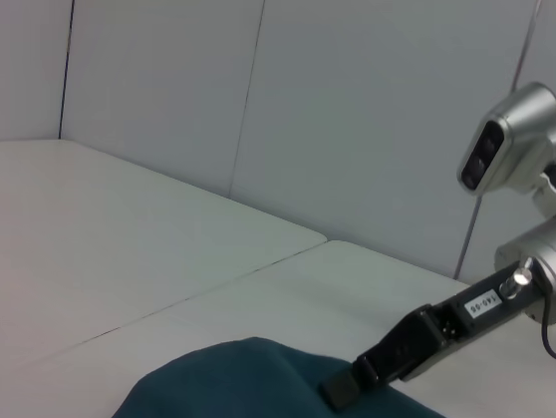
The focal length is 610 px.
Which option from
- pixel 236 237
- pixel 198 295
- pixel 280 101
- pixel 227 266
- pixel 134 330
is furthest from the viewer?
pixel 280 101

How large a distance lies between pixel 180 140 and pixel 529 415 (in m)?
0.708

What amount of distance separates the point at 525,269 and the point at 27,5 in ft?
3.015

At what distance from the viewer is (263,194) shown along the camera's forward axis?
0.982 metres

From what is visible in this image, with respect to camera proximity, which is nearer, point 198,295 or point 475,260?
point 198,295

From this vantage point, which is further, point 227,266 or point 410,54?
point 410,54

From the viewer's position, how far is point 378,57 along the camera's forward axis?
0.865m

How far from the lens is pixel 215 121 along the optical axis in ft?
3.309

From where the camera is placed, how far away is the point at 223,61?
0.986 m

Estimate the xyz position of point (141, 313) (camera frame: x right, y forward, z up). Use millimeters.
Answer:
(-125, 556, -96)

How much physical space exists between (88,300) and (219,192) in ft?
1.586

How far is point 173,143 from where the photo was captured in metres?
1.055

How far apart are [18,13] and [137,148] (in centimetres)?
29.4

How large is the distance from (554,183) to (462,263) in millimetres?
350

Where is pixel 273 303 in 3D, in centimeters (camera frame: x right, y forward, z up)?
(-0.5, 63.7, -9.9)

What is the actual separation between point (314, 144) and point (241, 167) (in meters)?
0.138

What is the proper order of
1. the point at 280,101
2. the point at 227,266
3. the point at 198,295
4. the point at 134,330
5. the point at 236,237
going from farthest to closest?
the point at 280,101
the point at 236,237
the point at 227,266
the point at 198,295
the point at 134,330

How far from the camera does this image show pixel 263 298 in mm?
643

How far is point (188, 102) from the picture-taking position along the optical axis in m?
1.028

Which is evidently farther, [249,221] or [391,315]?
[249,221]

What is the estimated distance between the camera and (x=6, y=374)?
428mm

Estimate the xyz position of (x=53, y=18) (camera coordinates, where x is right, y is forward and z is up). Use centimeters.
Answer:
(-40.1, 107.8, 34.0)

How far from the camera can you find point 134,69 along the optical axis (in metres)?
1.072
